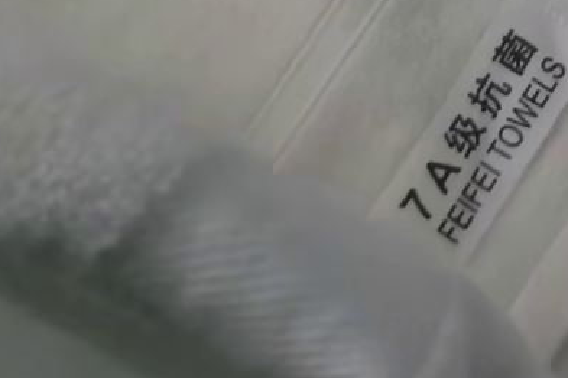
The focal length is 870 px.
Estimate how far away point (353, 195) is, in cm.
23.5
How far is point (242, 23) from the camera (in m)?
0.237
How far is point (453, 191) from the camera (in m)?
0.238
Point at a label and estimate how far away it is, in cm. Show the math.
Position in the image: (467, 162)
Edge pixels: (422, 232), (555, 23)
Apparent size = √((555 - 422)² + (232 - 23)²) = 248 px
True size ≈ 7.0 cm
Depth = focal length · true size / apparent size = 870 · 7.0 / 248 = 24.6 cm
